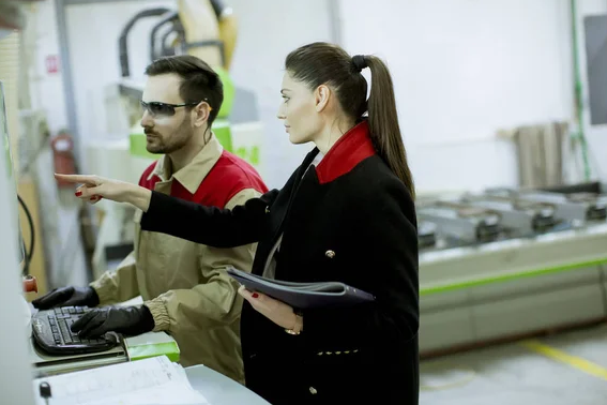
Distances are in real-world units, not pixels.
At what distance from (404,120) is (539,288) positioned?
277cm

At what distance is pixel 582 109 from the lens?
7.65 meters

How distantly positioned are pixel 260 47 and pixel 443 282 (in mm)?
2960

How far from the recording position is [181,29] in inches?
171

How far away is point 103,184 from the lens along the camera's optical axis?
1.94 m

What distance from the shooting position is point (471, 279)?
4.59 metres

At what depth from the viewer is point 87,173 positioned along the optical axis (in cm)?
603

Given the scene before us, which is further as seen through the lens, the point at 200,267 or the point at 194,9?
the point at 194,9

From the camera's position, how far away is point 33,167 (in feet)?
20.1

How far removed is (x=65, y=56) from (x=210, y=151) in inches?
167

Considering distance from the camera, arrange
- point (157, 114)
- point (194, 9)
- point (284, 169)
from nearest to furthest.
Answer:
point (157, 114) → point (194, 9) → point (284, 169)

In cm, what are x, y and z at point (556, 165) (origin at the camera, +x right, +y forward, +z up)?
(252, 739, 37)

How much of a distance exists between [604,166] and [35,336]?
22.9 feet

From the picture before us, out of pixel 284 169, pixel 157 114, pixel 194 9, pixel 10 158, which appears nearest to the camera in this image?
pixel 10 158

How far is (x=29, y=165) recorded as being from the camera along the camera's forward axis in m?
6.09

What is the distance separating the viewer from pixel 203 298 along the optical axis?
79.5 inches

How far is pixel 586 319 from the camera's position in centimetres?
494

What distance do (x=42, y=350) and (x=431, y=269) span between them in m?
3.05

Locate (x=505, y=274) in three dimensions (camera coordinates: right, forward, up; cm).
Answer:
(128, 467, -46)

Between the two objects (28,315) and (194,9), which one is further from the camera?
(194,9)

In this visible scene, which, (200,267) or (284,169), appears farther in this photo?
(284,169)

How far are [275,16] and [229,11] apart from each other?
2164mm

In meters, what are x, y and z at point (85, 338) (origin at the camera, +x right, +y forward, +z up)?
(-0.55, 1.87, -0.34)
